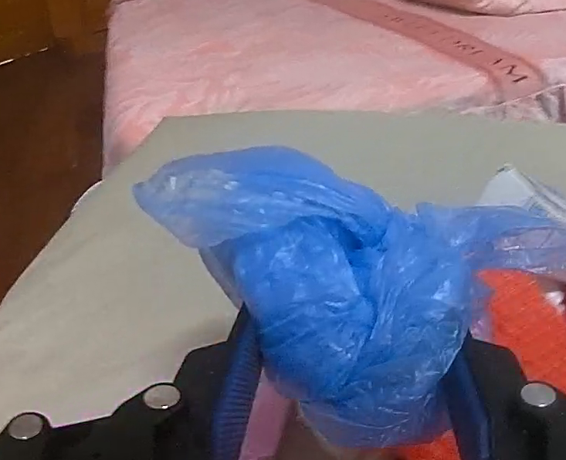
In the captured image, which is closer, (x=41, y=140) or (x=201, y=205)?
(x=201, y=205)

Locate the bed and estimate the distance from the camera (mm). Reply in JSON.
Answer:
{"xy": [349, 37], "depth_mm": 875}

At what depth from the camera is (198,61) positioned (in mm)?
825

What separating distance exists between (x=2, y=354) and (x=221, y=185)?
0.773 ft

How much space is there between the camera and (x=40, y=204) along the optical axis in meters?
1.443

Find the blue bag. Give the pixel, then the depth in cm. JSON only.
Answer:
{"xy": [349, 276], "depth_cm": 10.3}

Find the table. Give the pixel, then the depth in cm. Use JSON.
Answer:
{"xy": [79, 276], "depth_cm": 31.0}

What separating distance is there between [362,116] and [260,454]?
13.65 inches

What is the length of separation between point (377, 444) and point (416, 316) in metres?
0.036

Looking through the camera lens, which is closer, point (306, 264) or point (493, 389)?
point (493, 389)

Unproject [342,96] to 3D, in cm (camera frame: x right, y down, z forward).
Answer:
(8.4, -19.3, 66.0)

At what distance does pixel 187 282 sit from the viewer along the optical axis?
297mm

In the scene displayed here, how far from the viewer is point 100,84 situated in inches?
90.99

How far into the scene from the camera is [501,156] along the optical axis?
371 mm

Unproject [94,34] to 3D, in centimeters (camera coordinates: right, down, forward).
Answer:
(-127.6, -123.6, 274.9)

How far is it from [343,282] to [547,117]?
0.845 m

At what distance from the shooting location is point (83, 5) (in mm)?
2616

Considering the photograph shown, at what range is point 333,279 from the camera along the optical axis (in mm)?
103

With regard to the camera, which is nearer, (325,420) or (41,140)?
(325,420)

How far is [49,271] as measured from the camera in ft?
1.042

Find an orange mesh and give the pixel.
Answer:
(534, 338)

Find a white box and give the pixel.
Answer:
[550,214]
